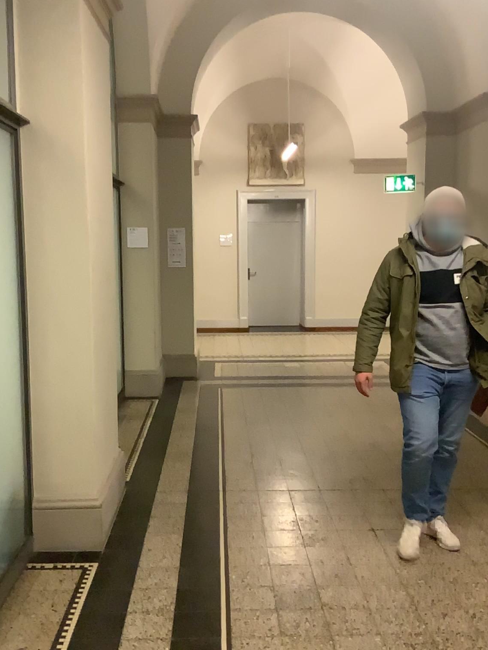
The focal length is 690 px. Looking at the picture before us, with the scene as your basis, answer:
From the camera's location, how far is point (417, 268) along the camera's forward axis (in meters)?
3.43

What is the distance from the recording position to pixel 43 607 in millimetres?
2972

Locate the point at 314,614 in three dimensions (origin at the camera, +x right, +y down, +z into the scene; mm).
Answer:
(297, 1226, 2955)

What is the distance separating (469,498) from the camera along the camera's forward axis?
4.31m

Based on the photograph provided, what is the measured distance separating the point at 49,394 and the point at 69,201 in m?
1.00

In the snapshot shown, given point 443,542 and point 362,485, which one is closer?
point 443,542

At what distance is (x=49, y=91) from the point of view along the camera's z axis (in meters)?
3.36

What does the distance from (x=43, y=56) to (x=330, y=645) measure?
2.96m

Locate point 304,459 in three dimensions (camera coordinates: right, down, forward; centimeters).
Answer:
(43, 96, 498)

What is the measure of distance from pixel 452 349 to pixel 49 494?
2.18m

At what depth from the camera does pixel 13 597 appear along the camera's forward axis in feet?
9.95

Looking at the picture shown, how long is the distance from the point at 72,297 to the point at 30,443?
780 mm

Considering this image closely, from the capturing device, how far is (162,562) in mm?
3412

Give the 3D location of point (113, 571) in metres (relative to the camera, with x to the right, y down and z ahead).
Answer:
(-0.62, 1.19, 3.32)

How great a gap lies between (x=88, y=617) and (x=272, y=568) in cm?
90

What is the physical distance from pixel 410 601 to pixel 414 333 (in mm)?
1244

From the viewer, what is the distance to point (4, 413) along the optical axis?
3.31 metres

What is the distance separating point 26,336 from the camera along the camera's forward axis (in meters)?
3.43

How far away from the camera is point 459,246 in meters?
3.47
